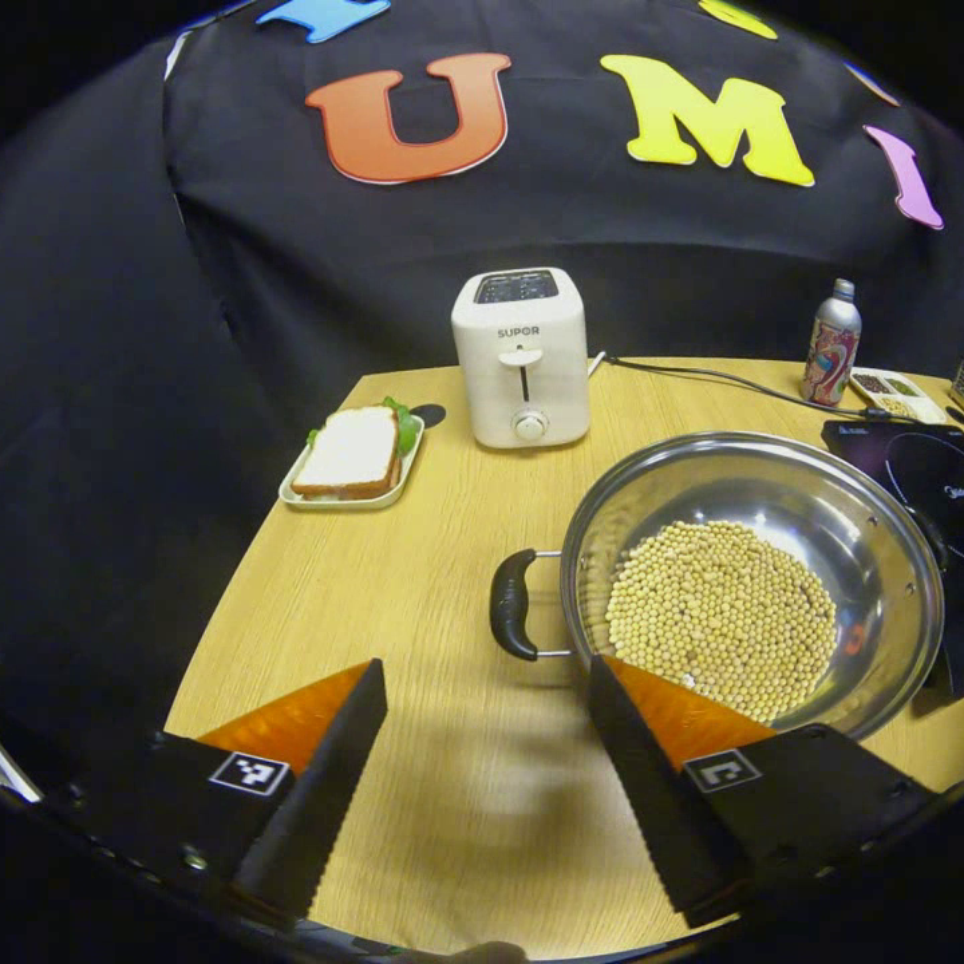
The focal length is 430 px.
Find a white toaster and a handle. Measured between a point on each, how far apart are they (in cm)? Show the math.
White toaster: at (518, 323), depth ≈ 32.4 cm
Handle: at (506, 580), depth ≈ 23.1 cm
Difference across the image ≈ 21.0 cm
Depth difference = 32.4 - 23.1 = 9.3 cm
Total distance = √(difference across the image² + depth difference²) = √(21.0² + 9.3²) = 23.0 cm
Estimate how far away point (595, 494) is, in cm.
25.5
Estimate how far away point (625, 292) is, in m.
0.520
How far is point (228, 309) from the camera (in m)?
0.541
